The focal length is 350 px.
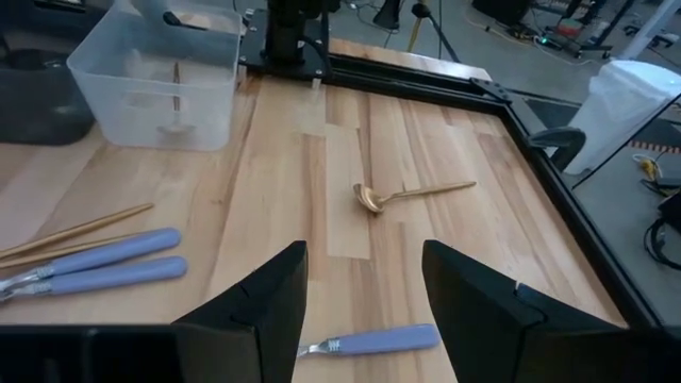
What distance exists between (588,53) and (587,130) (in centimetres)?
273.3

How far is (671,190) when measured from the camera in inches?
86.85

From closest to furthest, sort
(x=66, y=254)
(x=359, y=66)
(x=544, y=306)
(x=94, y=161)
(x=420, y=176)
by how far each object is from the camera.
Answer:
(x=544, y=306), (x=66, y=254), (x=94, y=161), (x=420, y=176), (x=359, y=66)

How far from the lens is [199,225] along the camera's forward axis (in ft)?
0.996

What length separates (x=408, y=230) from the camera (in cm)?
35.1

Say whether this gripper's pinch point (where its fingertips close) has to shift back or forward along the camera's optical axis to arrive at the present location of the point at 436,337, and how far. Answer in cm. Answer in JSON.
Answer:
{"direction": "forward", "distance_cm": 16.3}

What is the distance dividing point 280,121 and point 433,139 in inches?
8.31

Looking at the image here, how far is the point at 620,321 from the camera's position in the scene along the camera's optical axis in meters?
0.326

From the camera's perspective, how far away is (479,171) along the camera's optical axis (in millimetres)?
447

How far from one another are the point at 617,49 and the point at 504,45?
1.421 meters

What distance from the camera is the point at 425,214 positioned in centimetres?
37.2

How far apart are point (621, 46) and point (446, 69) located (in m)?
4.542

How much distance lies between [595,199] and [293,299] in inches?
95.11

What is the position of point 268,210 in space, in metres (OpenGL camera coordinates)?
(-0.067, -0.016, -0.331)

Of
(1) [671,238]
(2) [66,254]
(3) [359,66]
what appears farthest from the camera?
(1) [671,238]

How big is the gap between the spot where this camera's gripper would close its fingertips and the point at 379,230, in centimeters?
23.7

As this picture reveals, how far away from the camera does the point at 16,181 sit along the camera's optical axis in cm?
29.5

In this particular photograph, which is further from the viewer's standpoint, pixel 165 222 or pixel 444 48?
pixel 444 48

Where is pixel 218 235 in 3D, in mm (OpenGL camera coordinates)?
(-105, -37, -300)

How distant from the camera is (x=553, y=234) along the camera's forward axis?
39.3cm

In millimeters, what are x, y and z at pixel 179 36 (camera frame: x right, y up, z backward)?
(-212, 209, -454)

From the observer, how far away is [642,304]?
0.323 meters

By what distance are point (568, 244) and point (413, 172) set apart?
19.2 centimetres

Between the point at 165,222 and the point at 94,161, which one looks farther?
the point at 94,161

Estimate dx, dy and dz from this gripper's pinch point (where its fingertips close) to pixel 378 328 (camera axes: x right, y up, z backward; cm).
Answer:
(2.1, -8.8, -16.3)

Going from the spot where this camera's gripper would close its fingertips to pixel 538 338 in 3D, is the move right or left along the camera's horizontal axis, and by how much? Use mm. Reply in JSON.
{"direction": "right", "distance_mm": 23}

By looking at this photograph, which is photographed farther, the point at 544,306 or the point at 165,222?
the point at 165,222
